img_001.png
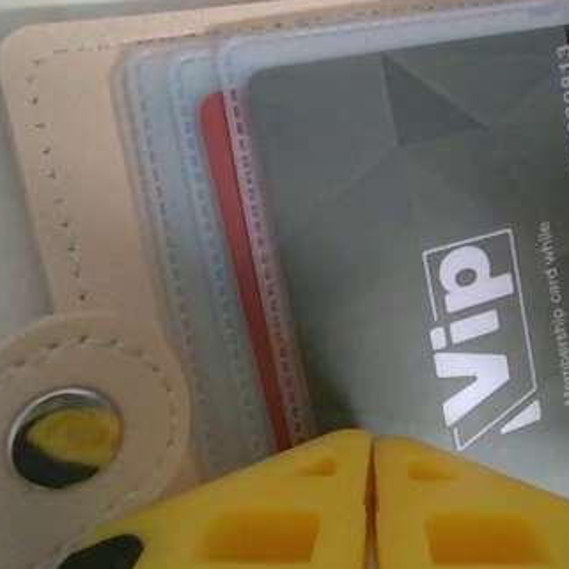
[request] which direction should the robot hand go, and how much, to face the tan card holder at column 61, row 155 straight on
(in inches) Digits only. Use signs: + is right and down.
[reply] (-1.5, -1.6)
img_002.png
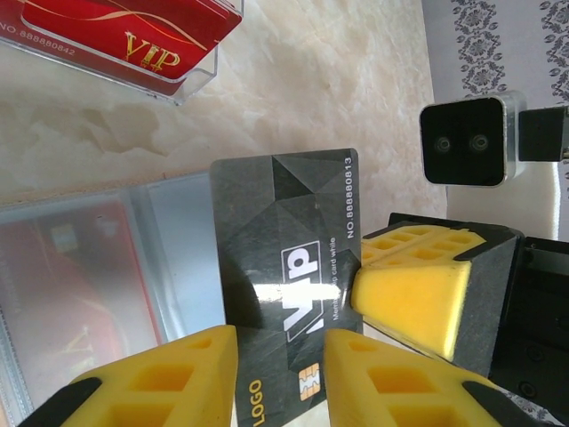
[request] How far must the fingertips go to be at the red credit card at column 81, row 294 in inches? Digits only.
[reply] 3.8
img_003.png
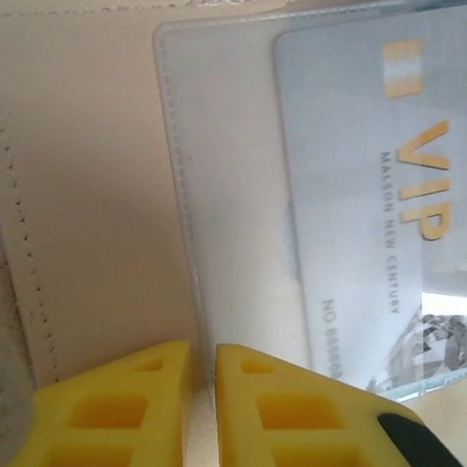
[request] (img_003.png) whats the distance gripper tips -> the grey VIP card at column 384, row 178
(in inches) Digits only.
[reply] 2.2
